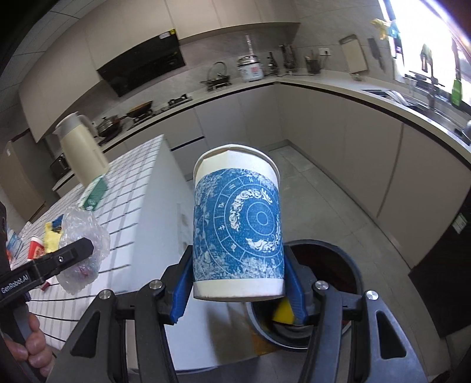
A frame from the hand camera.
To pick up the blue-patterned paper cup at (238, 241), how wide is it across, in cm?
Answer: The true width of the blue-patterned paper cup at (238, 241) is 5.1 cm.
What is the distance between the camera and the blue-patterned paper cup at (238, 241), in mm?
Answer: The z-distance from the camera to the blue-patterned paper cup at (238, 241) is 87 mm.
